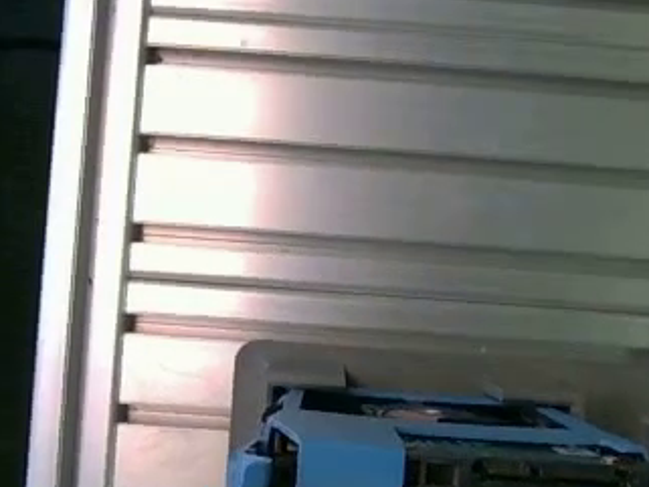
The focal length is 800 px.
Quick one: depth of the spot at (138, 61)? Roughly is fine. 14 in
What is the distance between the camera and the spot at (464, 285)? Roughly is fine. 14 in
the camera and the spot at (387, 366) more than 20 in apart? nope
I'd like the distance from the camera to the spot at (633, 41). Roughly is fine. 14 in
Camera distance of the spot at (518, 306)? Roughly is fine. 14 in
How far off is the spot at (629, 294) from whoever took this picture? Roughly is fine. 14 in
